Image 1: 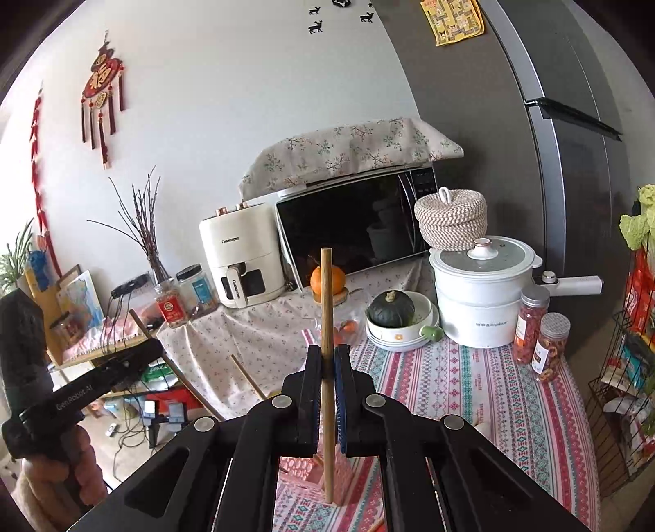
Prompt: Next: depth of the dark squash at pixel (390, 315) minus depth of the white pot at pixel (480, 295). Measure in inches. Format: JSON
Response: {"value_in": 4.9}

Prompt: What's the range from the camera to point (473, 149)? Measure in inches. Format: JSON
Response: {"value_in": 23.4}

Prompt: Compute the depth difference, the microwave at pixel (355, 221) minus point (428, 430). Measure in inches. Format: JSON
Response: {"value_in": 22.5}

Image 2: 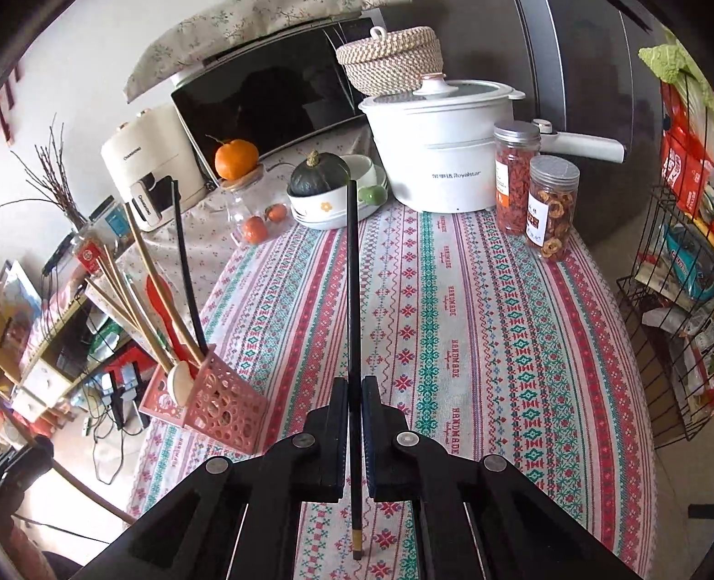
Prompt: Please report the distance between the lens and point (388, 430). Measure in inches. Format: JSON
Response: {"value_in": 3.3}

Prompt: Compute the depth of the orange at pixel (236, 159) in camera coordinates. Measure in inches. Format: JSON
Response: {"value_in": 16.1}

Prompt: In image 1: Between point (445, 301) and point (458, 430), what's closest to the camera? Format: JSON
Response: {"value": "point (458, 430)"}

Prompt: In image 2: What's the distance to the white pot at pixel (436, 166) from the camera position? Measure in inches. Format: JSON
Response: {"value_in": 12.8}

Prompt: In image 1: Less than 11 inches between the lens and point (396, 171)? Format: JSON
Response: {"value": false}

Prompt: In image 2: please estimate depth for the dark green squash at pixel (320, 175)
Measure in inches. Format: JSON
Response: {"value_in": 15.8}

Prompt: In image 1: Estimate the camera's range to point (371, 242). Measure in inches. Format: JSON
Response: {"value_in": 26.3}

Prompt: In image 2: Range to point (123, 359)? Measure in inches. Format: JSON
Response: {"value_in": 28.0}

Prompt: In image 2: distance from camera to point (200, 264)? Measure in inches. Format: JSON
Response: {"value_in": 25.7}

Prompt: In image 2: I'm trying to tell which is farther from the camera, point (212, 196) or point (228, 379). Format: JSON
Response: {"value": "point (212, 196)"}

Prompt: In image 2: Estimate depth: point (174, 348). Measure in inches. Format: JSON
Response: {"value_in": 8.5}

